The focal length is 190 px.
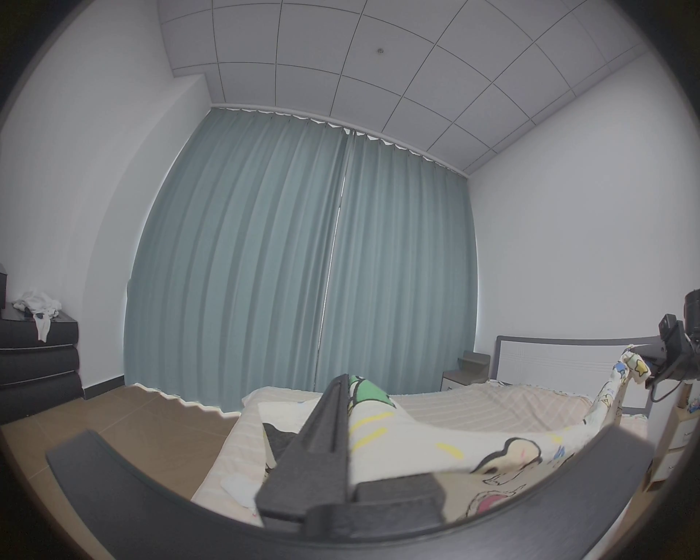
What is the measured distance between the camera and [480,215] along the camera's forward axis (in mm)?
1926

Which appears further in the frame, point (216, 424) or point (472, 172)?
point (472, 172)

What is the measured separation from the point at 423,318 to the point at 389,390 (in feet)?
2.33

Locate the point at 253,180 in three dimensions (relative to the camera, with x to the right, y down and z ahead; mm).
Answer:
(-829, -856, 1405)

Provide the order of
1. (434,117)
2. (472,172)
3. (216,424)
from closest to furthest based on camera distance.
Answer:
(216,424), (434,117), (472,172)

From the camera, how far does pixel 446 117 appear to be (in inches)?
55.28

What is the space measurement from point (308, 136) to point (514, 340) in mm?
2760

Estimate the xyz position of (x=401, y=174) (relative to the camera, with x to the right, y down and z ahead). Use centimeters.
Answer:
(56.7, -114.3, 184.3)

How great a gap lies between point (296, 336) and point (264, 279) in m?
0.49

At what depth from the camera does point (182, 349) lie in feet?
3.59

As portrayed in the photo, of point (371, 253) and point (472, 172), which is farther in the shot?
point (472, 172)

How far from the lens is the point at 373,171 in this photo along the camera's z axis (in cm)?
173.9

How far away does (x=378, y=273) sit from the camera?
1.59 metres

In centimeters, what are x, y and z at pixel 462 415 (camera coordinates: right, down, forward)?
(65.3, 78.1, 84.0)

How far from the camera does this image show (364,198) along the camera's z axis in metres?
1.66

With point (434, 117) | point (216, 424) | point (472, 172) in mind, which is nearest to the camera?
point (216, 424)

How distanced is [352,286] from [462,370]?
150.8cm

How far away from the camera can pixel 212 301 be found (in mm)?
1210

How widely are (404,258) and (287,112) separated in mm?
1997

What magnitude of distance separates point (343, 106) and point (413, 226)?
1.45 meters

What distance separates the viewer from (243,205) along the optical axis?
136.0cm

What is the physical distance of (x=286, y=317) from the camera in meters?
1.33
